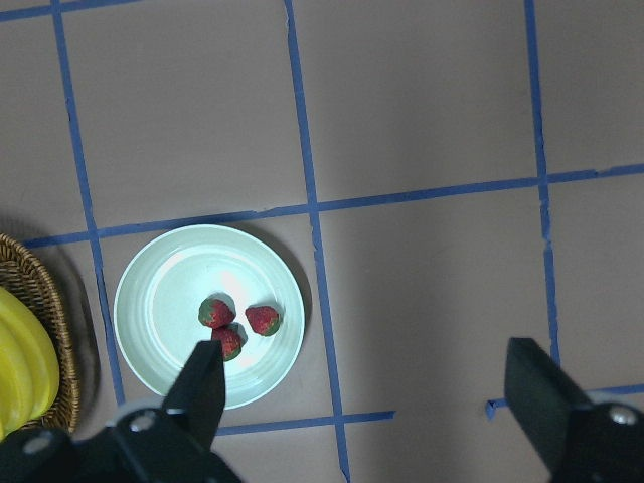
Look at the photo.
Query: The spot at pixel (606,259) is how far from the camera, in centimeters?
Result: 49.2
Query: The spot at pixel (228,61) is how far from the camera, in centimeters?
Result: 48.2
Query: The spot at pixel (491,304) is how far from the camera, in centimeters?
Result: 49.8
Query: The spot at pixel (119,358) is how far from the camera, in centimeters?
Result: 51.6
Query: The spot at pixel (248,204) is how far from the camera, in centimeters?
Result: 49.5
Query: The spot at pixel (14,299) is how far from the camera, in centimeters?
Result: 48.2
